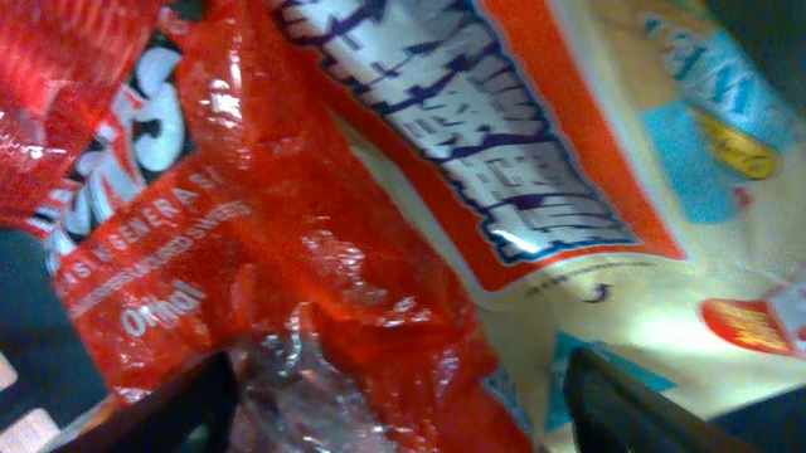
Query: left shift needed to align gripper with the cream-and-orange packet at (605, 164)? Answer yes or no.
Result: No.
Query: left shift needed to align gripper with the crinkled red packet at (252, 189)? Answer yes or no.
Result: Yes.
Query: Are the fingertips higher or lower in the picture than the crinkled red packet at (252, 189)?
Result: Lower.
